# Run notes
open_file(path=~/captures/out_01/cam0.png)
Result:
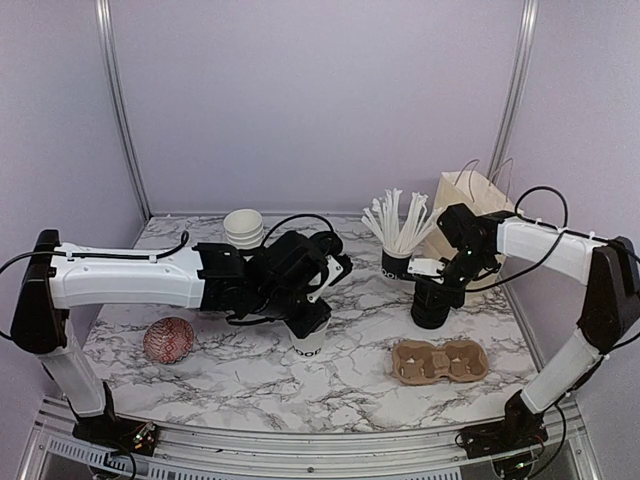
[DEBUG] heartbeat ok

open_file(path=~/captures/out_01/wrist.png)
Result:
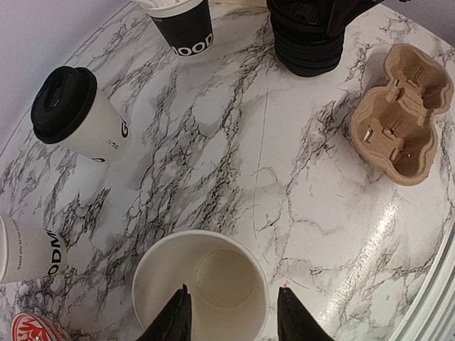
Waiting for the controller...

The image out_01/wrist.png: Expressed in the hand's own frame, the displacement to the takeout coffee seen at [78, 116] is 14.3 cm left, 5.9 cm up and 12.9 cm forward.
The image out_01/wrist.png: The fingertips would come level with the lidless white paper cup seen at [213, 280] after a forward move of 10.4 cm.
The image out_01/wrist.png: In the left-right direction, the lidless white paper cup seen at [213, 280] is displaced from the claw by 2.0 cm left.
